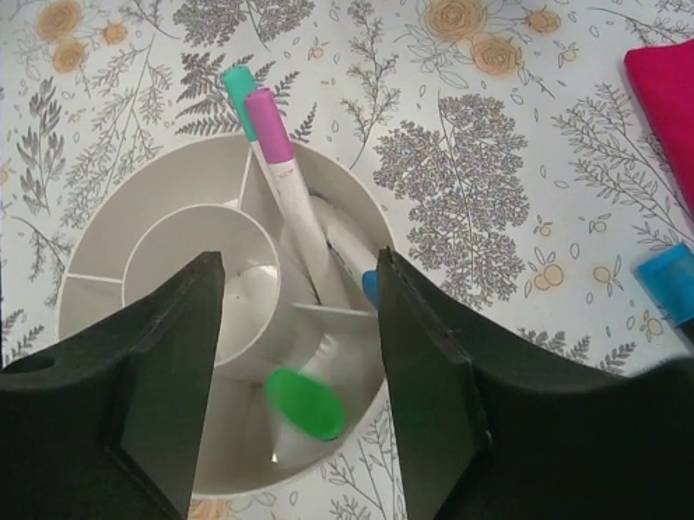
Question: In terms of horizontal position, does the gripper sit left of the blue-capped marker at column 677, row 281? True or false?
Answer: True

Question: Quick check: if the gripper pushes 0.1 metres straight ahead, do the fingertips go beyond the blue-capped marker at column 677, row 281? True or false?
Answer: True

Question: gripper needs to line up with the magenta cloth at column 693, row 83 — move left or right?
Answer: Right

